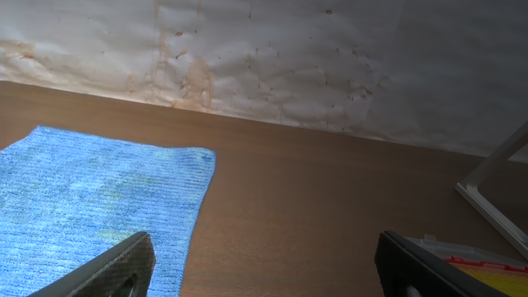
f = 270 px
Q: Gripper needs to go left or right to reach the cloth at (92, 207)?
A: left
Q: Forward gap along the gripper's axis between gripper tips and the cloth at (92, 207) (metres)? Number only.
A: 0.168
